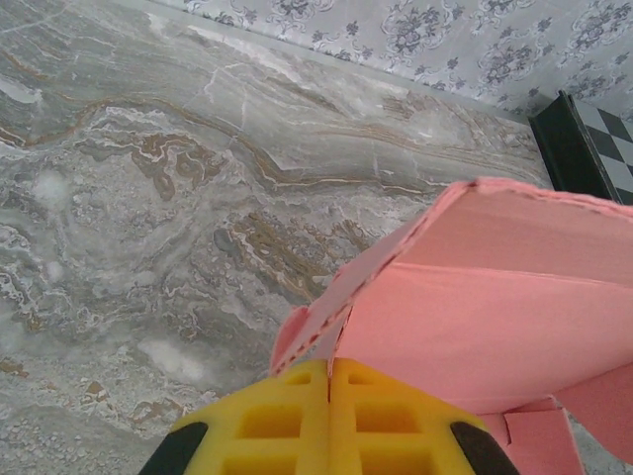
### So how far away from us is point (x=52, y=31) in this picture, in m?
Maybe 0.249 m.

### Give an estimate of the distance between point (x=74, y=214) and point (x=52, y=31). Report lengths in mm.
Estimated: 138 mm.

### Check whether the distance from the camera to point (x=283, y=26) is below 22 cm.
No.

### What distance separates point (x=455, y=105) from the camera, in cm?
The camera is 39.1 cm from point (x=455, y=105).

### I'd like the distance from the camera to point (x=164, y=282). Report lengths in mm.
Close to 203 mm.

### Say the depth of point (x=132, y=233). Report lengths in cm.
Point (x=132, y=233) sits about 20.9 cm away.

